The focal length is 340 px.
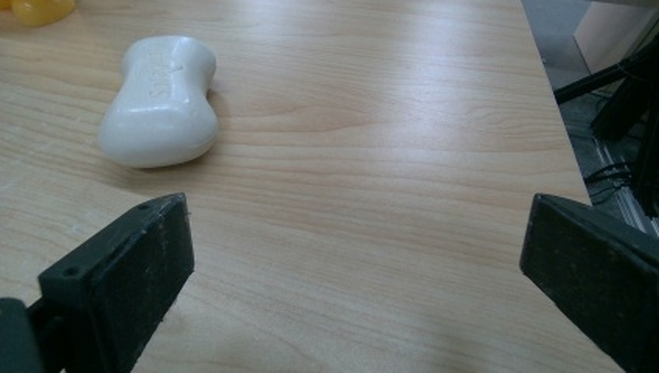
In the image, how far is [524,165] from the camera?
168 mm

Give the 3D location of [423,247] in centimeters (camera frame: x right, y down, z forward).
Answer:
(3.8, 2.5, 13.5)

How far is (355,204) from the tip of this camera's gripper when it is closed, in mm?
37

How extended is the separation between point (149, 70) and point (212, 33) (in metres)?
0.112

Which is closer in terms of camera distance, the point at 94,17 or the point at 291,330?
the point at 291,330

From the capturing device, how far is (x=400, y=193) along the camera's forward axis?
0.154m

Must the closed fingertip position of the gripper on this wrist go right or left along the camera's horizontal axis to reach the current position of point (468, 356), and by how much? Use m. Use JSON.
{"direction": "right", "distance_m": 0.036}

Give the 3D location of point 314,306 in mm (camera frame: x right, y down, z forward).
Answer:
(-5, 42, 119)

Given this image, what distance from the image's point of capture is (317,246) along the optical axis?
13.5 cm

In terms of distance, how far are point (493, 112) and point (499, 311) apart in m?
0.122

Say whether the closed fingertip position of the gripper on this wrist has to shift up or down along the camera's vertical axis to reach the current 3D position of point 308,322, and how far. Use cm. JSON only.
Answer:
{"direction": "down", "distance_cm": 4.0}

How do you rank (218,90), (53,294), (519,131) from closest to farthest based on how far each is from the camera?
(53,294) → (519,131) → (218,90)

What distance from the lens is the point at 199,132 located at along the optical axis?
148 millimetres

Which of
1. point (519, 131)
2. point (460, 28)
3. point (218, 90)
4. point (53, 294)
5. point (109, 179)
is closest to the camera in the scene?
point (53, 294)

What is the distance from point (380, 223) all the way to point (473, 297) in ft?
0.147

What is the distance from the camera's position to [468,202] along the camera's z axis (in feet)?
0.495

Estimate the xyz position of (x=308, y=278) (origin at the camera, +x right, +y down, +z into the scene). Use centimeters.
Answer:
(-0.8, 3.5, 12.6)

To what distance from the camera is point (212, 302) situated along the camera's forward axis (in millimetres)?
119

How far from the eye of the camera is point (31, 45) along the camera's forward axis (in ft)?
0.795

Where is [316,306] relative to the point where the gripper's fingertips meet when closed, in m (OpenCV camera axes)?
(-0.013, 0.036, 0.006)

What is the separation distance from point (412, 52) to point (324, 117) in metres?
0.100

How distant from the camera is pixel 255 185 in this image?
156 millimetres

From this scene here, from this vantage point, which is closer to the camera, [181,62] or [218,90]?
[181,62]

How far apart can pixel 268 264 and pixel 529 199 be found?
0.119m

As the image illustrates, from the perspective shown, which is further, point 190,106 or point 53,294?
point 190,106

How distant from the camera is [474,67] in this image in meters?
0.230

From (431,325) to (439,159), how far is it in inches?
3.32
